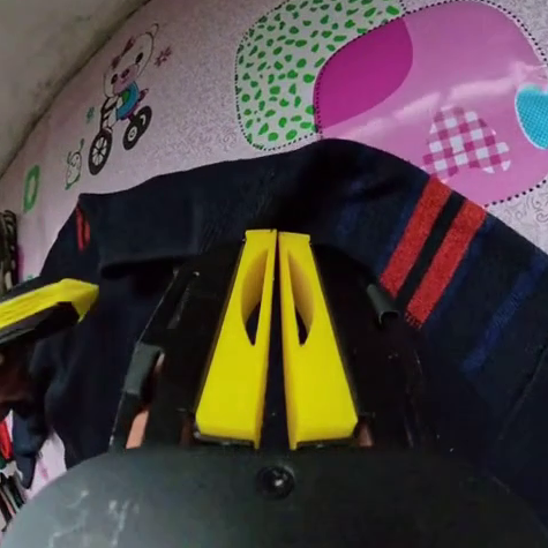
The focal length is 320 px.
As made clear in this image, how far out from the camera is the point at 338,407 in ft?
0.220

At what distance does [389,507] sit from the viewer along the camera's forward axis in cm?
4.5

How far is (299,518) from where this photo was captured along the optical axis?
4.5cm

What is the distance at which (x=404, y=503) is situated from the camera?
1.80 inches

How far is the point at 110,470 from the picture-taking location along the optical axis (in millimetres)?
48

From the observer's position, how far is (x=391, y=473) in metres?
0.050

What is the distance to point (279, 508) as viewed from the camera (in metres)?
0.046

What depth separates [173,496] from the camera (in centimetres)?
4.6

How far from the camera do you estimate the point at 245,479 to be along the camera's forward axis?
0.049m
